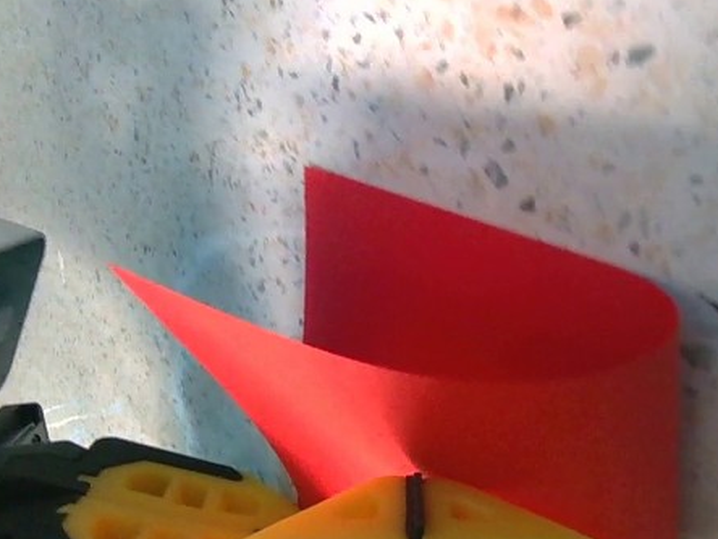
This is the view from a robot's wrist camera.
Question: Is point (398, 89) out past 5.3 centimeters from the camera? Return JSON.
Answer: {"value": true}

